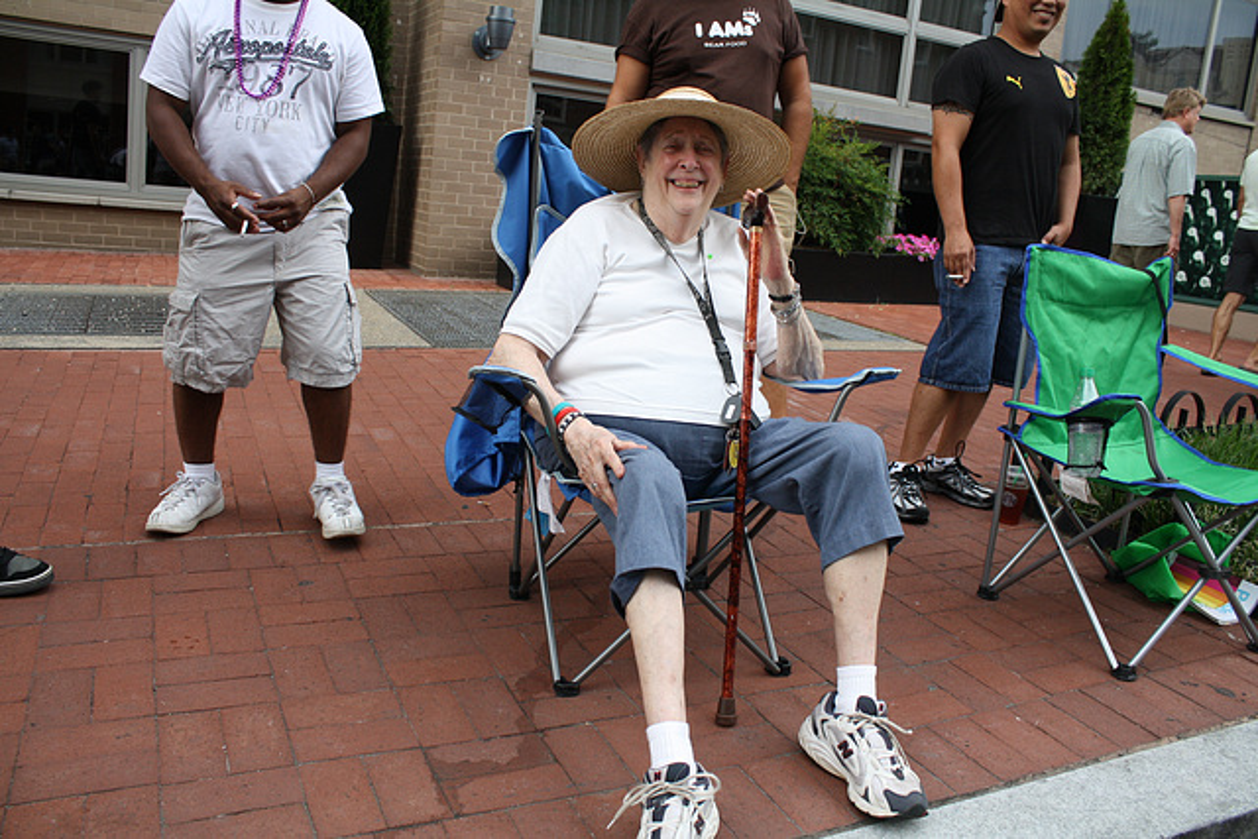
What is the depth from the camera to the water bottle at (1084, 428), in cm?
336.3
